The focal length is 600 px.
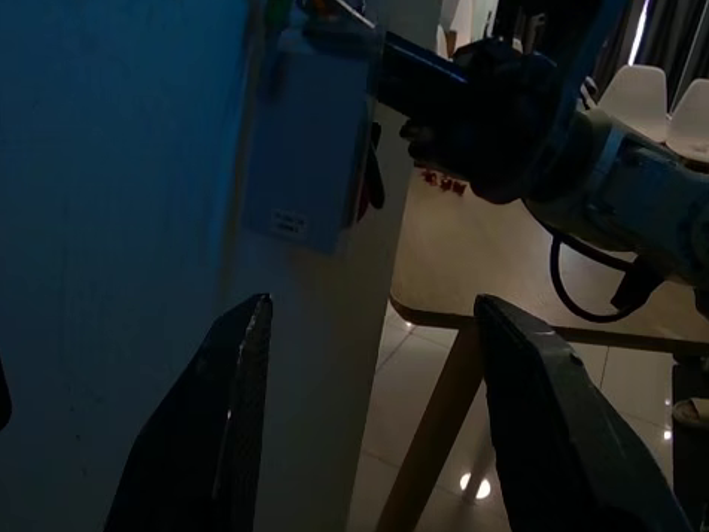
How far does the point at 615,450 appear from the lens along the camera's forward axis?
7.2 cm

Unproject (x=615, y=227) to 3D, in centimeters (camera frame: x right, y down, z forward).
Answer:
(12.6, -1.9, 29.2)

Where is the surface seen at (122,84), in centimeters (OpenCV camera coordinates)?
(-8.1, -6.4, 20.3)

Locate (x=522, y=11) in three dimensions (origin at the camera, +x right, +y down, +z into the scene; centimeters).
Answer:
(7.8, -11.9, 27.5)

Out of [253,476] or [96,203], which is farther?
[96,203]

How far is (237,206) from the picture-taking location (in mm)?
297

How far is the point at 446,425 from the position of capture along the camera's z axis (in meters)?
0.71

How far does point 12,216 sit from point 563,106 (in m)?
0.22

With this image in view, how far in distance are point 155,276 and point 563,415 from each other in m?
0.21

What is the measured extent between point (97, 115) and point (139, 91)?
21 mm

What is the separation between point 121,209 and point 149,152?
2.5cm

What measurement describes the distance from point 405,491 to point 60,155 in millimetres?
684

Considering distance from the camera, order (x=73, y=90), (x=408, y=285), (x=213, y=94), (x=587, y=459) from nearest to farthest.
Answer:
(x=587, y=459), (x=73, y=90), (x=213, y=94), (x=408, y=285)

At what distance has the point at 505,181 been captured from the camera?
283mm

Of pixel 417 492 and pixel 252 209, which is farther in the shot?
pixel 417 492

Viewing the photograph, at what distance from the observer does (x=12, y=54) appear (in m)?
0.16

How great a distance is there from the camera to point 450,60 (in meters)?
0.27

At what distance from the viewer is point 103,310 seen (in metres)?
0.23

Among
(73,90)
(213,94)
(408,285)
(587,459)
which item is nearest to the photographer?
(587,459)

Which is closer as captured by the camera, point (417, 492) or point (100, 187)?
point (100, 187)

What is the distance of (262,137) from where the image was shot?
0.951 ft

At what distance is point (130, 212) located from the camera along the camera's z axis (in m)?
0.23

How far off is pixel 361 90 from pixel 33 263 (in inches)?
5.99
